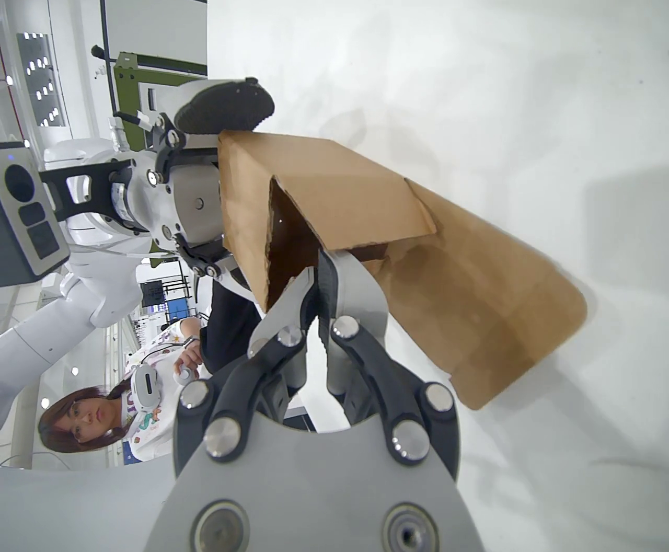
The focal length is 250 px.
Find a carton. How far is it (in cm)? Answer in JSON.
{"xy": [484, 303], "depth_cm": 11.2}
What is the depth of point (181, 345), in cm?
90.5
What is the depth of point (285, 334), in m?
0.08
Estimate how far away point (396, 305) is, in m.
0.15
